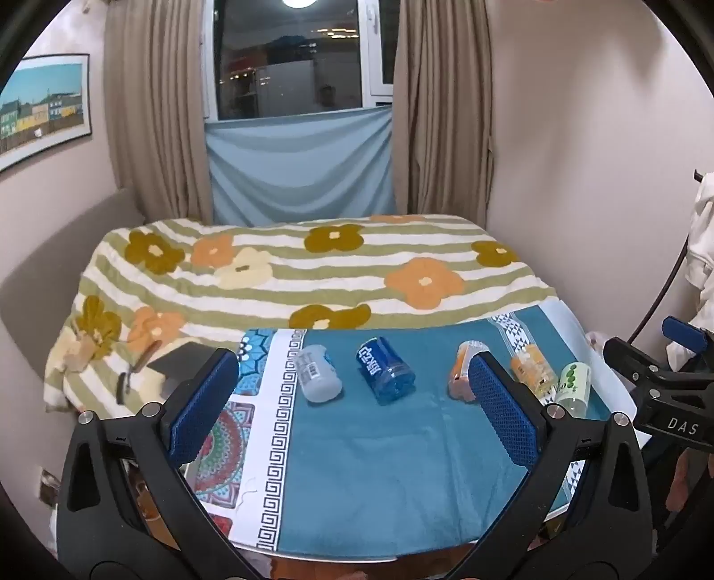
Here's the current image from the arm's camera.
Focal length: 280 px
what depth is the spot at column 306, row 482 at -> 28.1cm.
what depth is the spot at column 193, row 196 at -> 135.5cm.
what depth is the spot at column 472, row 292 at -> 88.4cm.
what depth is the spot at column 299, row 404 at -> 38.9cm.
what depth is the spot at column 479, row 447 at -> 30.6cm.
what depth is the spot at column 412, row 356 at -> 46.7cm.
